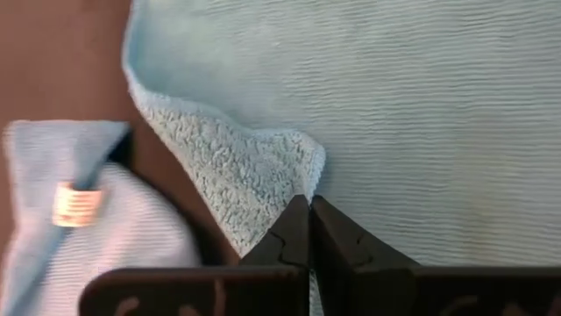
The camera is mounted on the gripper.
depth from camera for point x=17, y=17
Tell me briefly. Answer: 0.183 metres or so.
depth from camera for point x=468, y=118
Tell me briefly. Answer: 0.107 metres or so.
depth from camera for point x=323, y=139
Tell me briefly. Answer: 0.122 metres or so.
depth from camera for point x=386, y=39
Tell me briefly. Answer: 0.117 metres or so.
